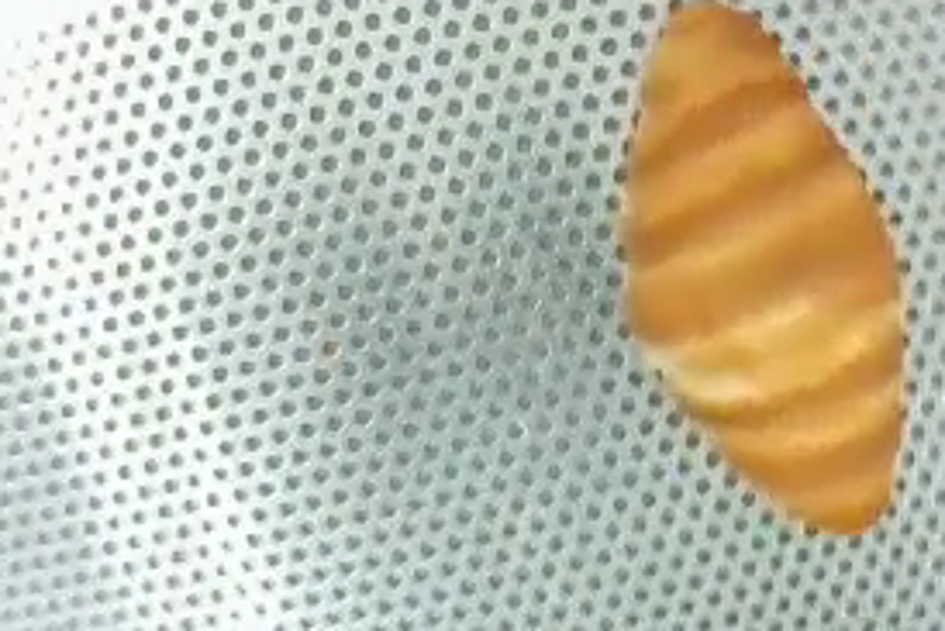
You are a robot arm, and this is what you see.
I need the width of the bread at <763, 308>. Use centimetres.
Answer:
6.9 cm
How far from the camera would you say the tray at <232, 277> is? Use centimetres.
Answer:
33.3 cm
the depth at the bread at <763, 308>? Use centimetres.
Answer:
30.2 cm
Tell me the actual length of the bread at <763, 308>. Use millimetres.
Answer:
126 mm
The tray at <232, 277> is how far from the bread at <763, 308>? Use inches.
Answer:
5.8 in
